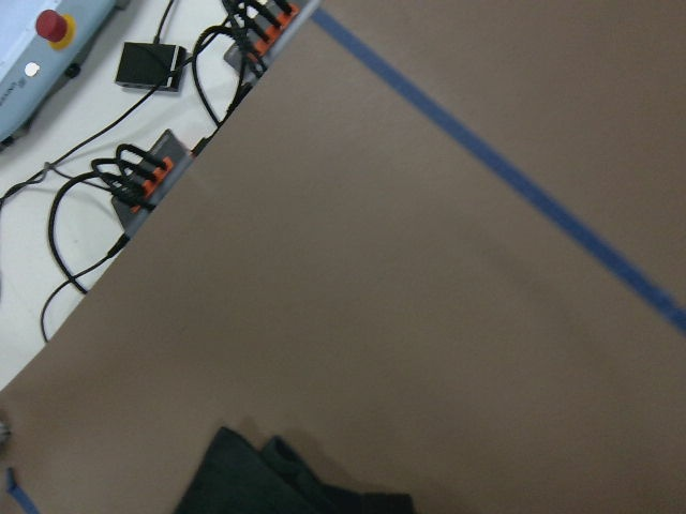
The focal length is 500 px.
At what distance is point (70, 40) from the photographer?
501 mm

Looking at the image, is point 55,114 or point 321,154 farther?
point 55,114

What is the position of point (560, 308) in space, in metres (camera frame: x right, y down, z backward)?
(0.119, 0.030, -0.274)

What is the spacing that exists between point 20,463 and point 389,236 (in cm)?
32.5

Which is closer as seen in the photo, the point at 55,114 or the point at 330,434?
the point at 330,434

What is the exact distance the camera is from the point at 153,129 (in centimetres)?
49.3

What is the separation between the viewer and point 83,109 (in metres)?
0.525

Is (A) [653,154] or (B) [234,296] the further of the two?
(B) [234,296]

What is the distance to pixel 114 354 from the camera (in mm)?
356

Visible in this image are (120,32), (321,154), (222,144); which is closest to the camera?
(321,154)

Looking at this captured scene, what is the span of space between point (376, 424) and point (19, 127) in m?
0.502

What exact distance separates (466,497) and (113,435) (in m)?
0.243

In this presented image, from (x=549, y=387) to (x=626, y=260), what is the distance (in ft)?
0.262

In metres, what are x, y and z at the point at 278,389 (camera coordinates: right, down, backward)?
(-0.042, 0.086, -0.317)

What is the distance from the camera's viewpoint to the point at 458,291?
0.291m

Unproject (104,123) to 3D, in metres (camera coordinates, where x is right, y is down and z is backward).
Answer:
(-0.249, -0.137, -0.514)

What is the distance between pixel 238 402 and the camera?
0.324m

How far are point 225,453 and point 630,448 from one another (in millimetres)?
234

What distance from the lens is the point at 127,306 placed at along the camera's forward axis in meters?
0.358

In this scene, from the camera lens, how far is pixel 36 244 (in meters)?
0.527

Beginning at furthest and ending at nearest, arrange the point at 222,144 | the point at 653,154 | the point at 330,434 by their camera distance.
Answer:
the point at 222,144, the point at 330,434, the point at 653,154

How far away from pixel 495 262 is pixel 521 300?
0.083 feet

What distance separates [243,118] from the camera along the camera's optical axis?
34.7 centimetres
